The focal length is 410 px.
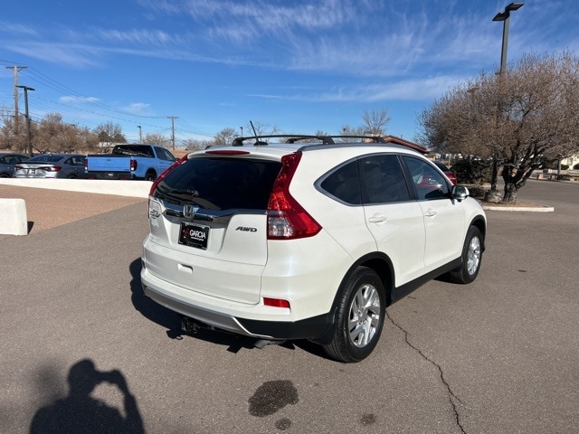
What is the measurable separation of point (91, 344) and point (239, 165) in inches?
84.4

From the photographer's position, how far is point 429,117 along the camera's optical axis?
2278 cm

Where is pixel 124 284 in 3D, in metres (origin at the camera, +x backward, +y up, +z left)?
(-5.27, -0.87, 2.13)

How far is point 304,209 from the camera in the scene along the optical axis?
2.83 meters

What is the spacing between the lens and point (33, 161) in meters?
17.8

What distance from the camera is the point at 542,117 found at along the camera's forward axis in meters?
11.9

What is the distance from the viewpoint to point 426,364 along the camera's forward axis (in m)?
3.36

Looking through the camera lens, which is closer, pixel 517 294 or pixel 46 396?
pixel 46 396

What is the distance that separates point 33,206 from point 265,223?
11354mm

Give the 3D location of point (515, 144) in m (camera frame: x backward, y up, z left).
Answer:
(-12.84, 2.29, -7.10)

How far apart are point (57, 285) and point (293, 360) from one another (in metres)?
3.51

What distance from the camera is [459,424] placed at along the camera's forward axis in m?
2.63

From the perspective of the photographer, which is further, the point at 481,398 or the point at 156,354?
the point at 156,354

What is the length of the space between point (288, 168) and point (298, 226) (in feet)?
1.44

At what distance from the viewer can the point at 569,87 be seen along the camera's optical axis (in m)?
11.5

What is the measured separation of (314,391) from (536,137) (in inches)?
480

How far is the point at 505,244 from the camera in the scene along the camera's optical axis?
7816 millimetres

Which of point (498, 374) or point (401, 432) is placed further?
point (498, 374)

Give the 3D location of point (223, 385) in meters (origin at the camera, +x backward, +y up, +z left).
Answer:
(-3.07, -1.27, 0.49)

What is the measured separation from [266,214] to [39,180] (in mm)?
17022

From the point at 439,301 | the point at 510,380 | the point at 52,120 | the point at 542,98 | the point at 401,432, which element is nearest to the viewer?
the point at 401,432

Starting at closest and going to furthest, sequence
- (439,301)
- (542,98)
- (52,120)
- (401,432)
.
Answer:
1. (401,432)
2. (439,301)
3. (542,98)
4. (52,120)

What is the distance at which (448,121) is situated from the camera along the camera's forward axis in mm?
15539
